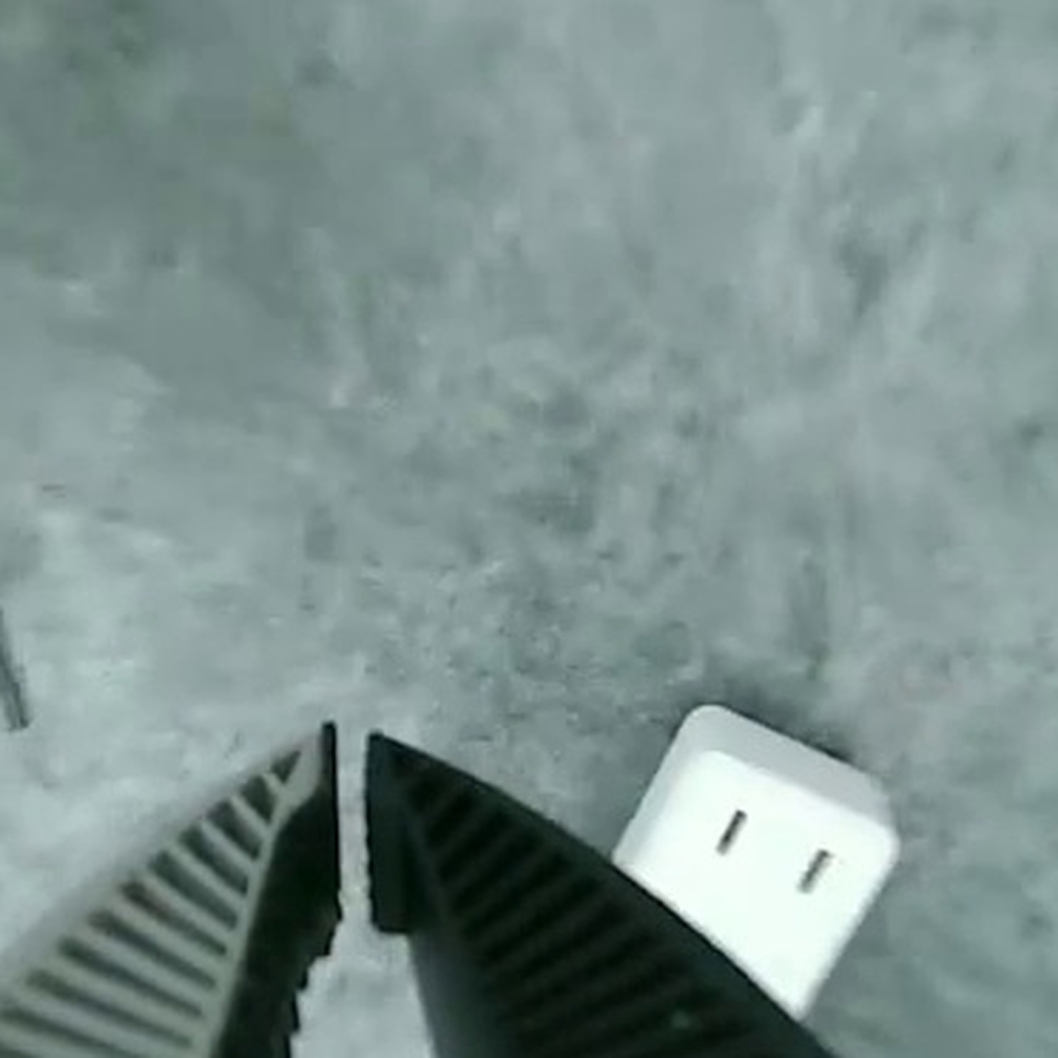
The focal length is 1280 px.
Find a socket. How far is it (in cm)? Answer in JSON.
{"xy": [760, 846], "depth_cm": 16.6}
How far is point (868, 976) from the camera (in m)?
0.19
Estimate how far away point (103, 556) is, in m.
0.18
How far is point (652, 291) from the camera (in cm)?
16.2
